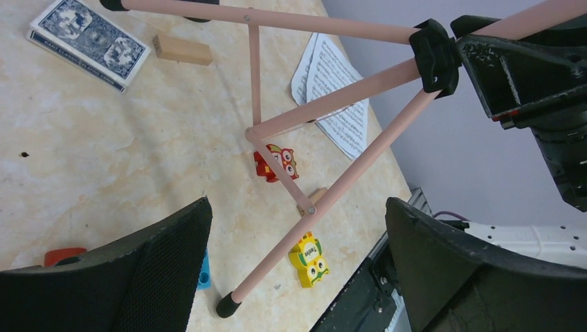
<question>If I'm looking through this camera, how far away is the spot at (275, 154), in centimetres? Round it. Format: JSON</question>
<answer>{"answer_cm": 44}</answer>
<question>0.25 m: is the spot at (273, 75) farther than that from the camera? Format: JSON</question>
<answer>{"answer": true}</answer>
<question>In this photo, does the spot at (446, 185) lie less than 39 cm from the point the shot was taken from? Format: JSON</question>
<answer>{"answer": false}</answer>
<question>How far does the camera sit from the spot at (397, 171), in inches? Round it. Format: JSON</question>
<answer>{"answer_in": 31}</answer>
